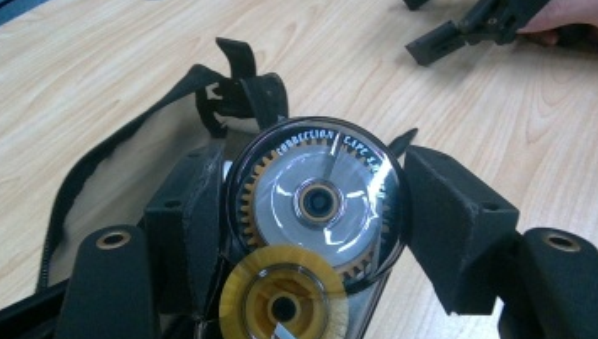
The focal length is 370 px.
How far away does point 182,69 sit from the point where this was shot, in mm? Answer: Maybe 315mm.
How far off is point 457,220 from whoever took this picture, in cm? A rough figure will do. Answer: I'd say 8cm.
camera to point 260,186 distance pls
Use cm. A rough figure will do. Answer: Roughly 9cm.
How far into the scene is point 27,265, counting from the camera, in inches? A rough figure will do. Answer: Maybe 8in.
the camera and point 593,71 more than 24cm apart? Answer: Yes.
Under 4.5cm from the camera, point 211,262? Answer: No.
